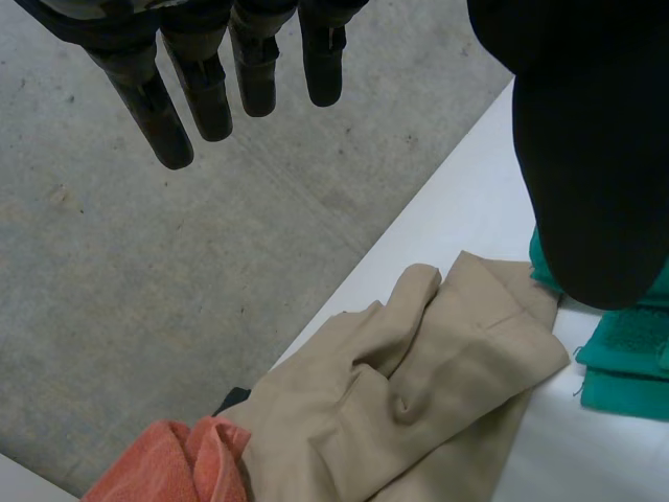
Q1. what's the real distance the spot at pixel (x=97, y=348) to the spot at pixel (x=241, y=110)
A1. 0.43 m

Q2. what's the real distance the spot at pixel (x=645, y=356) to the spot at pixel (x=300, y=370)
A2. 0.31 m

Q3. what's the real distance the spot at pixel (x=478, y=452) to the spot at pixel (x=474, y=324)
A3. 0.09 m

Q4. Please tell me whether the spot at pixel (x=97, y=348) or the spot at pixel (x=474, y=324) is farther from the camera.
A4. the spot at pixel (x=97, y=348)

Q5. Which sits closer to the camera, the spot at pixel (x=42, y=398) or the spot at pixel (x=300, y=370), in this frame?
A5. the spot at pixel (x=300, y=370)

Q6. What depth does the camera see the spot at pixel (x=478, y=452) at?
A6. 0.24 m

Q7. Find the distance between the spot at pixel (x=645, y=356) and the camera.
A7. 0.21 m

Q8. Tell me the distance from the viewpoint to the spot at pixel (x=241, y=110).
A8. 0.65 m

